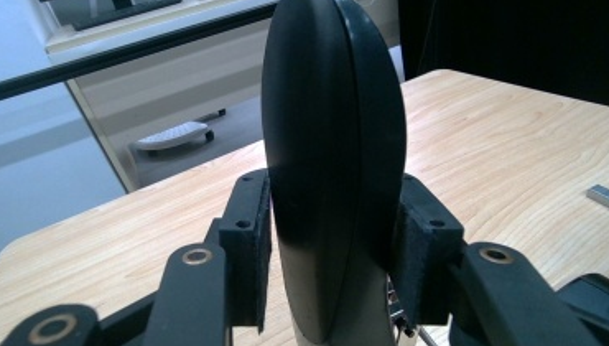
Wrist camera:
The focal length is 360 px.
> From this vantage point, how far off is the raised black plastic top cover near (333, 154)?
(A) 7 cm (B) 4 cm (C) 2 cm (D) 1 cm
A
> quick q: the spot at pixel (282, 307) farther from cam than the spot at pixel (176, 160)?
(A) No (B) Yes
A
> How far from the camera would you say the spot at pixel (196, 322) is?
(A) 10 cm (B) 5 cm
B
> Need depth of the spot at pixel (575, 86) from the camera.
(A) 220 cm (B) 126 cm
B
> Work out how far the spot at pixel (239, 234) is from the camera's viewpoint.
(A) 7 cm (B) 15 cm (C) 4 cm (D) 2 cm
A
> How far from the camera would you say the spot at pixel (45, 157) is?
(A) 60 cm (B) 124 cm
B
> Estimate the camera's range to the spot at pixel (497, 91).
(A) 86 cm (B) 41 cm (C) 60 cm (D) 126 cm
C
